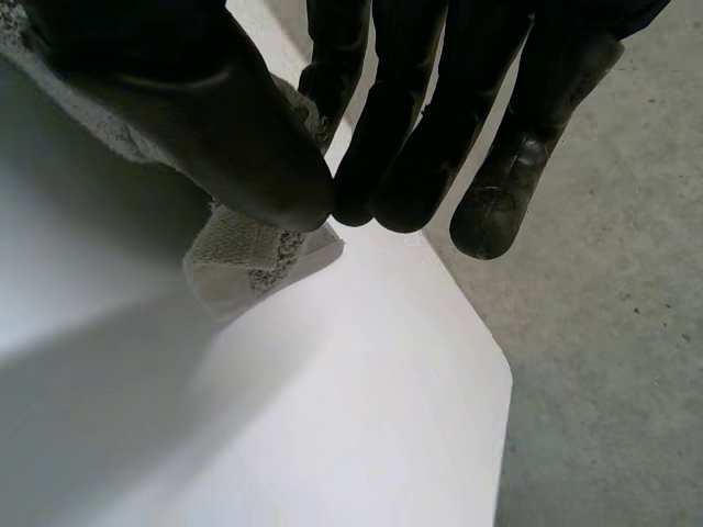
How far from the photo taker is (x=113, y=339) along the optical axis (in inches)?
9.38

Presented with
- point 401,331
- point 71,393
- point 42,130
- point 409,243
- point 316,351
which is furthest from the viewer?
point 409,243

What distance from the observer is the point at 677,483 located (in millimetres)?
681

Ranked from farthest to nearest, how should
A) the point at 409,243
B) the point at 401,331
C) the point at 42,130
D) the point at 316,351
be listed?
the point at 409,243 → the point at 401,331 → the point at 316,351 → the point at 42,130

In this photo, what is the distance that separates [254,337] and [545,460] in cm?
68.0

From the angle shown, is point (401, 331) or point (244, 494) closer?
point (244, 494)

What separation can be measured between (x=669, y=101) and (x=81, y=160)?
2.210ft

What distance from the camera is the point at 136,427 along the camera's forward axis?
223 mm

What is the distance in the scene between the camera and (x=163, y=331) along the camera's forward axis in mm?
264

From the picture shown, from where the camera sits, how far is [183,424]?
243 millimetres

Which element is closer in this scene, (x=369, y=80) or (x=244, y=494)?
(x=244, y=494)

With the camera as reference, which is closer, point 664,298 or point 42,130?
point 42,130

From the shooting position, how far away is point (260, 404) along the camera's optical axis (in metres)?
0.291

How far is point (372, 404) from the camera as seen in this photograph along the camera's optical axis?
0.384m

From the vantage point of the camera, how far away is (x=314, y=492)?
0.946ft

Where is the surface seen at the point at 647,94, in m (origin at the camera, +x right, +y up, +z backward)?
(0.398, 0.219, -0.568)

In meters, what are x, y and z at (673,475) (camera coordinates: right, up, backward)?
(0.517, -0.343, -0.680)

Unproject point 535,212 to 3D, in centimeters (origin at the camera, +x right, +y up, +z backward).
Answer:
(28.8, 7.3, -66.2)

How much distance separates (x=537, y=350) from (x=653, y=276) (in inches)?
8.01

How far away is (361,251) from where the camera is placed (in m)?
0.528

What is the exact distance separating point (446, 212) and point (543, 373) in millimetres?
316

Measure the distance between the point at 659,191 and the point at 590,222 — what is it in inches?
3.65

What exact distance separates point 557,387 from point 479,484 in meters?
0.336
